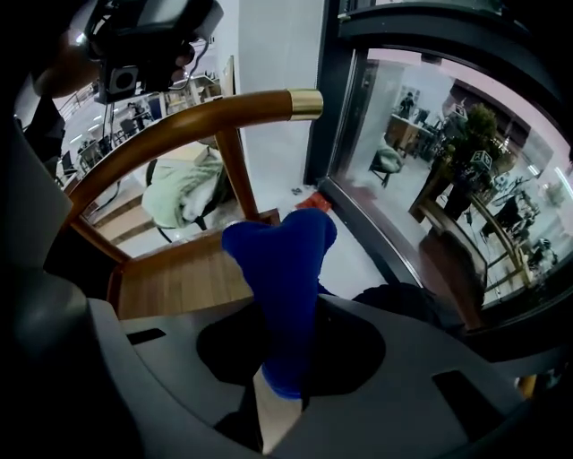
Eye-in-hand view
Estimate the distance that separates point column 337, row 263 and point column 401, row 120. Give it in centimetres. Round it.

324 cm

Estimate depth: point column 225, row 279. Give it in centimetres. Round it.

13 cm

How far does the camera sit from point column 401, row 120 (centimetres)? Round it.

177 cm

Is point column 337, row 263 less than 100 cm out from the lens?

yes

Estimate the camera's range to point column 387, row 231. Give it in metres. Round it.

0.46 m

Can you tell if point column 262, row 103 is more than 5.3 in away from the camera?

no

